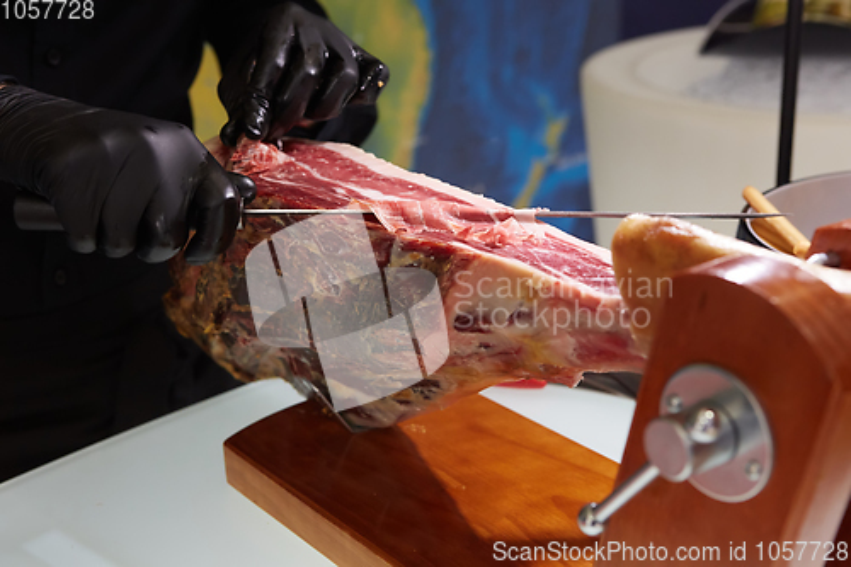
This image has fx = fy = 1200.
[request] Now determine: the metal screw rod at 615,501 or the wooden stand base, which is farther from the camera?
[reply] the wooden stand base
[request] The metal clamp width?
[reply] approximately 5 centimetres
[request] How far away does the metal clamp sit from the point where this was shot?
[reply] approximately 47 centimetres
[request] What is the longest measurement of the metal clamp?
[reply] approximately 9 centimetres
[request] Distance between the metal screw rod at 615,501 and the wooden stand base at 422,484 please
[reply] approximately 22 centimetres
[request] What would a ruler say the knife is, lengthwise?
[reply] approximately 41 centimetres
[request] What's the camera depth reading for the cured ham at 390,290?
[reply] approximately 65 centimetres
